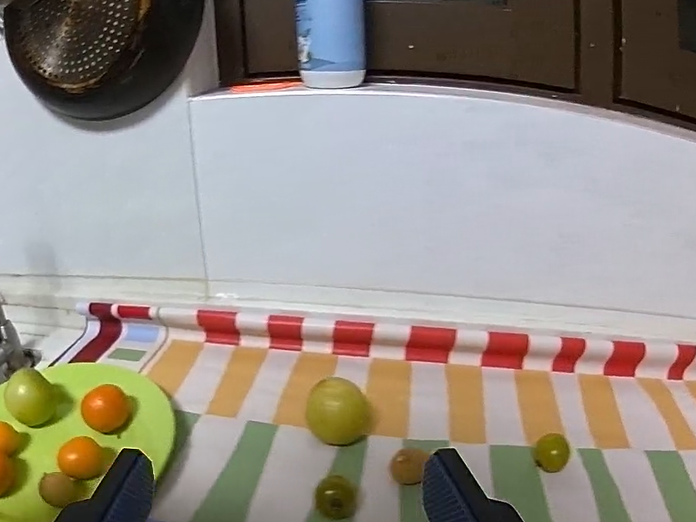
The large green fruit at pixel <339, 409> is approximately 5 cm in width.
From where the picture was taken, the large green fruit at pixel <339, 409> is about 34 cm away.
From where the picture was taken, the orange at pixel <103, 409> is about 35 cm away.
